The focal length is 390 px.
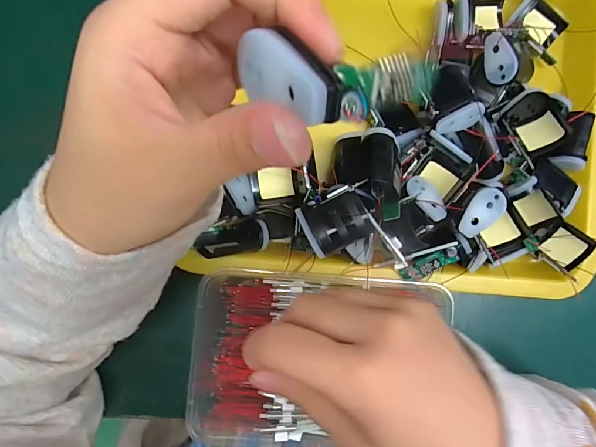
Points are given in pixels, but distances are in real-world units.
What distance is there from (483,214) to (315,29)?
193mm

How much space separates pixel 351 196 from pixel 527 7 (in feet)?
0.710

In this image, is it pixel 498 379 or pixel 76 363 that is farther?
pixel 76 363

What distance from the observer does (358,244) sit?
0.259 meters

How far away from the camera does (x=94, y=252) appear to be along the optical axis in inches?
5.45

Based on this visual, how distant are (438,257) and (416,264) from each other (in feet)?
0.052

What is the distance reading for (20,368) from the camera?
0.191 m

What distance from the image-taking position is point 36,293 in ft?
0.508

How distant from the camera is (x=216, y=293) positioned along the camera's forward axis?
0.892 ft

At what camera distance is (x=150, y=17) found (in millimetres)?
103

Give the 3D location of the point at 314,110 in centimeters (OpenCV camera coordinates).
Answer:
(0.4, -2.7, 9.4)

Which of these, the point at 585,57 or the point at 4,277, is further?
the point at 585,57

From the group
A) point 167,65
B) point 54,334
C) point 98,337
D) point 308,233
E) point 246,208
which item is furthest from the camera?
point 246,208

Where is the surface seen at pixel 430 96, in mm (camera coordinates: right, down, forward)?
(94, -90, 265)

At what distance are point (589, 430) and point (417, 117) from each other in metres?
0.224

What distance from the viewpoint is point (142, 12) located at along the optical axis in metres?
0.103

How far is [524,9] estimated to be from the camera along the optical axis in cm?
28.8

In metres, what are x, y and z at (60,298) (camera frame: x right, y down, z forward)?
(-0.090, 0.029, 0.158)

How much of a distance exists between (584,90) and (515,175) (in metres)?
0.097

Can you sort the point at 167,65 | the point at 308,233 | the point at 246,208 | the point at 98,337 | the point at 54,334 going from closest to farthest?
1. the point at 167,65
2. the point at 54,334
3. the point at 98,337
4. the point at 308,233
5. the point at 246,208

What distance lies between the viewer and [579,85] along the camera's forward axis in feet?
0.958

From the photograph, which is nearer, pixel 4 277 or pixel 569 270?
pixel 4 277

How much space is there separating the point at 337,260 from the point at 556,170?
183mm
